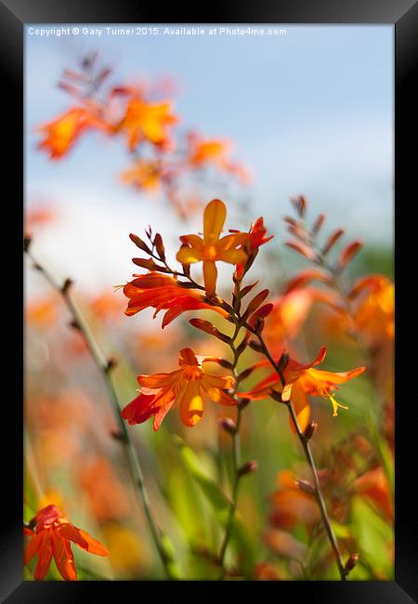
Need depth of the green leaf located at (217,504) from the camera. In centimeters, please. About 38.1cm from the camera.
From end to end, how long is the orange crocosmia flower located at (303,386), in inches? Maybe 1.7in.
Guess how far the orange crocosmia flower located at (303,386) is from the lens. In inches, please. Depth: 12.9in.
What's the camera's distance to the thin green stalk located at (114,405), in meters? About 0.380m.
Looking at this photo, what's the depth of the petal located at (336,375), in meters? Looks like 0.323m.
